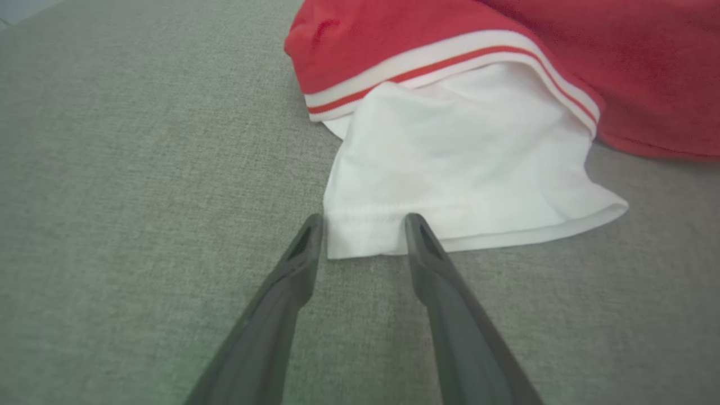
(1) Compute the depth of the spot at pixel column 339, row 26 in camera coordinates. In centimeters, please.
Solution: I'd say 10.9 cm.
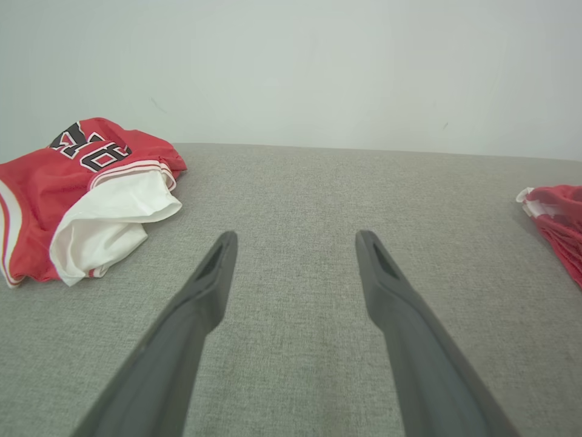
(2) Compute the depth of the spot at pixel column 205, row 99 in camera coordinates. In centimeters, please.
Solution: I'd say 59.7 cm.
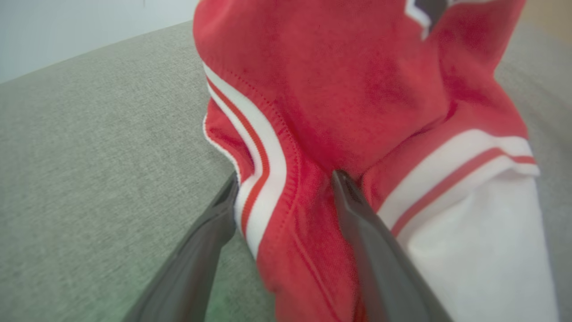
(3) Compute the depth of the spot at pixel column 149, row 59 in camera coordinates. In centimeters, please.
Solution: I'd say 18.5 cm.
